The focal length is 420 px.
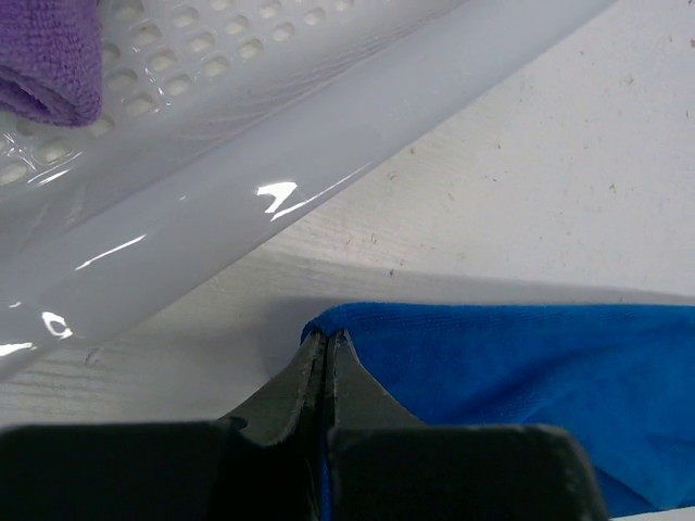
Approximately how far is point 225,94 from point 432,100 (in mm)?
108

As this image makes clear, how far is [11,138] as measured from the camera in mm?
136

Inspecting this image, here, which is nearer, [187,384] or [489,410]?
[187,384]

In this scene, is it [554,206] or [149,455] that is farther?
[554,206]

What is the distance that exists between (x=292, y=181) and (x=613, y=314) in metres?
0.25

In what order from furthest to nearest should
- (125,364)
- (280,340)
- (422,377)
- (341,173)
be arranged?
1. (422,377)
2. (280,340)
3. (125,364)
4. (341,173)

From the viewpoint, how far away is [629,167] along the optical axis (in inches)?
10.28

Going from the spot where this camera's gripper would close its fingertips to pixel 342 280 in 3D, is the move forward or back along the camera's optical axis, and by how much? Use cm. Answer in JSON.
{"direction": "forward", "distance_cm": 4.2}

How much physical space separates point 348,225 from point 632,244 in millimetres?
194

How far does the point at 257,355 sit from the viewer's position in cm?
17.7

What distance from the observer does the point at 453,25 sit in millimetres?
86

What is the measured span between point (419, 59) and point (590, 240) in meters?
0.21

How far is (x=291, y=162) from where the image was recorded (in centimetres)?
7.2

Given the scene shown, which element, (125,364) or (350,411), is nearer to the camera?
(350,411)

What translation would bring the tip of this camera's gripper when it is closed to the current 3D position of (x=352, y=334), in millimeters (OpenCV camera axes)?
(7, 7, 39)

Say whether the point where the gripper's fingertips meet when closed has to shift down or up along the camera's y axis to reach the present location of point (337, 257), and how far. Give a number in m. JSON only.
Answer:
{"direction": "up", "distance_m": 0.027}

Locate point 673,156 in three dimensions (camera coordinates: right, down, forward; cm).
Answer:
(21.2, -7.1, 27.8)

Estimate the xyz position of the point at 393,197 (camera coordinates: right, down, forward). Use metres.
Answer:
(0.018, -0.031, 0.198)

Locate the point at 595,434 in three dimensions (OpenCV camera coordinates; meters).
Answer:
(0.144, 0.102, 0.250)

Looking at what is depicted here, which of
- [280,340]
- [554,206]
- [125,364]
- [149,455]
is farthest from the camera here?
[554,206]

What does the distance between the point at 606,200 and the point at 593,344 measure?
3.44 inches

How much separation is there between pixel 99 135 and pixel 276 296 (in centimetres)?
8.8

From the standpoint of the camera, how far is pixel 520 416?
0.22m

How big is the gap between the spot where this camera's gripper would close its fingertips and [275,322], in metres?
0.04

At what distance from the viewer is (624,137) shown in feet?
0.85

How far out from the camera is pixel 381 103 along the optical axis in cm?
7.8

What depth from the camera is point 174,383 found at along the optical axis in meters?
0.16
